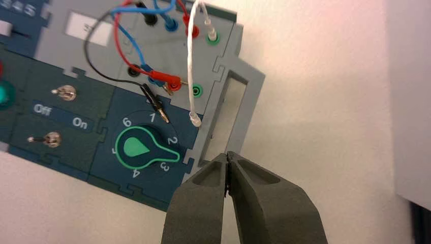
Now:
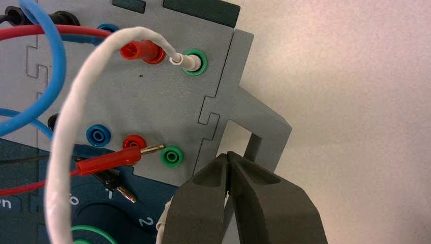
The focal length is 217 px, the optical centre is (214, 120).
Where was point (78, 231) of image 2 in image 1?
[131, 130]
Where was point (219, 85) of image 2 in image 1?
[225, 50]
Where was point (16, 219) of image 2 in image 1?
[85, 137]
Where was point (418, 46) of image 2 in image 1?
[351, 58]
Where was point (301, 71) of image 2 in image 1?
[279, 71]
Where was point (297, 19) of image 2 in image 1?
[274, 40]
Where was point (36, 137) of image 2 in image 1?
[116, 78]
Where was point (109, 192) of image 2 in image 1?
[152, 117]
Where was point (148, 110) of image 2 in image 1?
[185, 62]
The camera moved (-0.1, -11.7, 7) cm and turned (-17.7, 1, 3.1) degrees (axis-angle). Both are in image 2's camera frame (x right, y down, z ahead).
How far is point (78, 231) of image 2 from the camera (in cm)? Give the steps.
Match in image 1: (131, 130)
Lens distortion: small
Corrected for the turn = (131, 130) rotated by (17.7, -1, -3.1) degrees = (123, 66)
Disparity in y = 66 − 231 = -165 px
Pixels from centre = 66 − 120 = -54 px
Depth = (focal length × move down − pixels from centre × move ahead) / disparity = (217 × (-11.7) − (-54) × 7) / (-165) = (-2538.9 − (-378)) / (-165) = -2160.9 / (-165) = 13.1 cm
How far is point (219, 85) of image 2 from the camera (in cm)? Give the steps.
Match in image 1: (225, 50)
Lens distortion: small
Corrected for the turn = (225, 50) rotated by (17.7, -1, -3.1) degrees = (216, -36)
Disparity in y = -36 − 85 = -121 px
Pixels from centre = -36 − 120 = -156 px
Depth = (focal length × move down − pixels from centre × move ahead) / disparity = (217 × (-11.7) − (-156) × 7) / (-121) = (-2538.9 − (-1092)) / (-121) = -1446.9 / (-121) = 12.0 cm
